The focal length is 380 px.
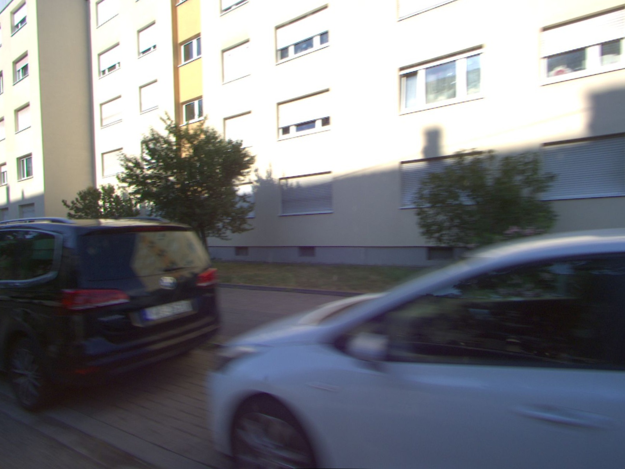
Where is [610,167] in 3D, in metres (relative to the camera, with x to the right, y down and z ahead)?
(6.95, -1.51, 8.78)

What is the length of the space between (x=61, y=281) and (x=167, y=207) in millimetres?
8911

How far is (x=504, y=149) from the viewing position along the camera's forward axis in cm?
1001

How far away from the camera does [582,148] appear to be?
909 cm

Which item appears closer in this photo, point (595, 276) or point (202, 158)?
point (595, 276)

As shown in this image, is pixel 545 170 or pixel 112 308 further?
pixel 545 170

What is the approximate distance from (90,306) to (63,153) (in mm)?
23157

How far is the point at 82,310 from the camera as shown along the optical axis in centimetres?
328

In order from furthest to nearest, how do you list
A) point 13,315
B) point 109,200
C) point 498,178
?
point 109,200 > point 498,178 > point 13,315

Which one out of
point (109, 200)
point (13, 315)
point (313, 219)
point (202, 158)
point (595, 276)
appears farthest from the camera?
point (109, 200)

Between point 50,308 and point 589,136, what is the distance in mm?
10780

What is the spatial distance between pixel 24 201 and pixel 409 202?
23.5 m

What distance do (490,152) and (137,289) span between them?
25.0 feet

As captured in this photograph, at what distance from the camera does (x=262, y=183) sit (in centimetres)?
1527

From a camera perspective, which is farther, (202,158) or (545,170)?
(202,158)

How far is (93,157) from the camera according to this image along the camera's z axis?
2354 centimetres

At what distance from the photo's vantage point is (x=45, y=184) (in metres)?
21.6

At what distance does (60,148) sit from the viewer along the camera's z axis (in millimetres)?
22143

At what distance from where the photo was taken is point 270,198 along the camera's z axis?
15072mm

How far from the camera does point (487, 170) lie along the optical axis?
9552mm

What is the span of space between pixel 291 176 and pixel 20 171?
19.2 m

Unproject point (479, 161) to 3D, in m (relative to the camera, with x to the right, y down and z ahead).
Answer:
(3.76, -1.57, 8.55)

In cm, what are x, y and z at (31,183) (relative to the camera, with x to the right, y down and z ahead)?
(-1633, -282, 2281)
